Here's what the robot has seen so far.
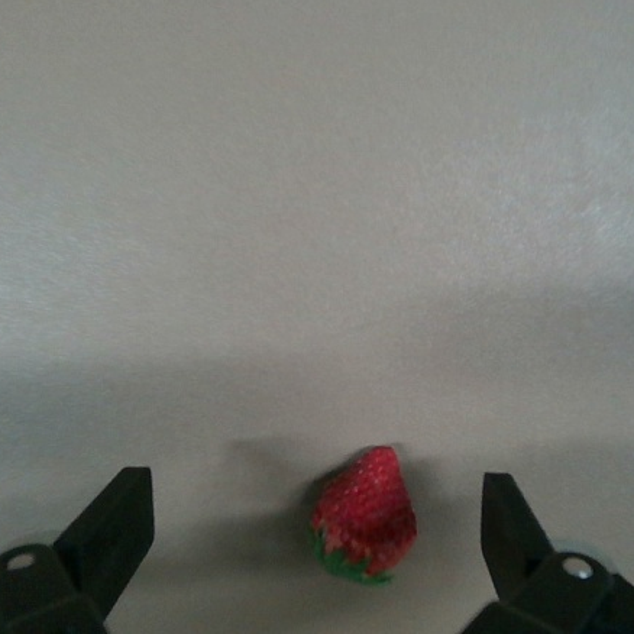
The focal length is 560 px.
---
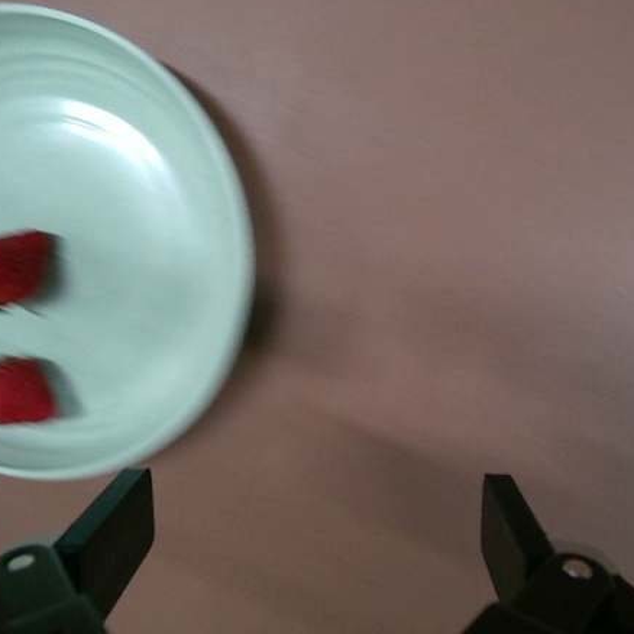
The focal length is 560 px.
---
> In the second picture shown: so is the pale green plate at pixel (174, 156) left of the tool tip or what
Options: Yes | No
Yes
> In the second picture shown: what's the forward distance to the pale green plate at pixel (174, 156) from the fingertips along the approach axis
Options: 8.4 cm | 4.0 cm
8.4 cm
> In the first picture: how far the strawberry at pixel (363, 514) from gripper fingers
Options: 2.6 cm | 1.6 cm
1.6 cm
